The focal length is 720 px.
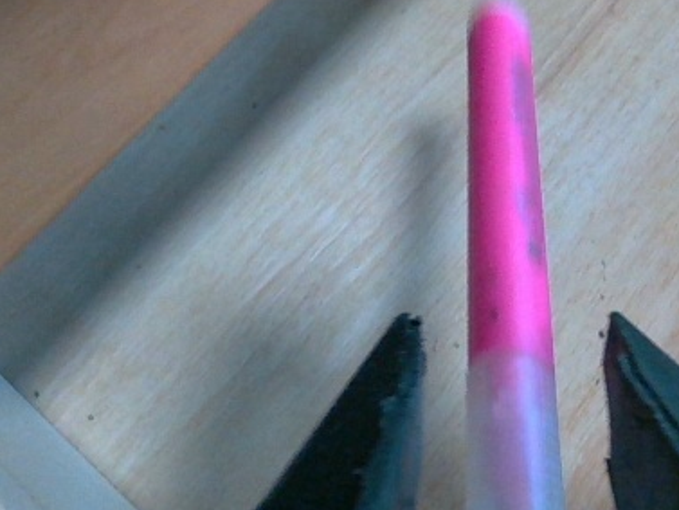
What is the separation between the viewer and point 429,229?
0.25 m

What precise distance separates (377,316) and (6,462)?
0.370 ft

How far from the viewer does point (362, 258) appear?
0.26 metres

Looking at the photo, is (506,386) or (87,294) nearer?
(506,386)

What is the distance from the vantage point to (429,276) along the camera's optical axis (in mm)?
247

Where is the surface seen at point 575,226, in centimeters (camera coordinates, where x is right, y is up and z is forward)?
(7.9, 0.9, 23.3)

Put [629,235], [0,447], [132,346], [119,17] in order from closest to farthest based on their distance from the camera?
[119,17] < [0,447] < [629,235] < [132,346]

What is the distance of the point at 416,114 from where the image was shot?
0.892ft

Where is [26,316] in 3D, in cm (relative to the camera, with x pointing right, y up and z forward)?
(-10.7, -2.0, 26.3)

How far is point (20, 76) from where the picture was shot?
0.12m

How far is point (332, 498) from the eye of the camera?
0.07 metres

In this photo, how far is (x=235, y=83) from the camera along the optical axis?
0.29 meters

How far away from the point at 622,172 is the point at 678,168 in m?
0.02

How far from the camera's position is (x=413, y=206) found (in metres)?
0.26

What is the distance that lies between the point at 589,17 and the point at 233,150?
147mm

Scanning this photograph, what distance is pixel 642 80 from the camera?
24.8 cm

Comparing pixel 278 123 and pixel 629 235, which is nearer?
pixel 629 235

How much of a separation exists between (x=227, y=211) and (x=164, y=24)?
14.2 cm

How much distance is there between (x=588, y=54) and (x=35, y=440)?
0.731 ft

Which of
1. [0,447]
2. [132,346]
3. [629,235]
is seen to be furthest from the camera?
[132,346]

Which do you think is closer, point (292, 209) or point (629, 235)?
point (629, 235)

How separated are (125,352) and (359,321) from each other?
79 mm

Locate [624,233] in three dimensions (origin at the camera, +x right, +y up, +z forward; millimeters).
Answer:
(94, 7, 229)
